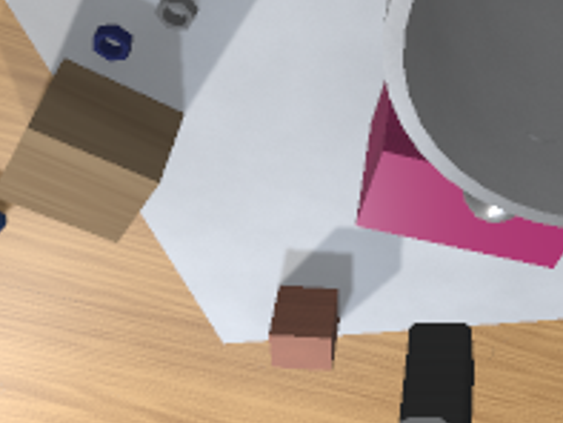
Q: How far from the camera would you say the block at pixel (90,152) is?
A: ~28.3 centimeters
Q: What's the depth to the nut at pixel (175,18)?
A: ~27.6 centimeters
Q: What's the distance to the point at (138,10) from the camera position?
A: ~27.9 centimeters
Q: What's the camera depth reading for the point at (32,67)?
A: ~30.4 centimeters
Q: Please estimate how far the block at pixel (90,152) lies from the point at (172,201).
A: ~6.3 centimeters
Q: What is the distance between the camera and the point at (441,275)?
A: ~35.3 centimeters
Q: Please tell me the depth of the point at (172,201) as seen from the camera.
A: ~34.3 centimeters
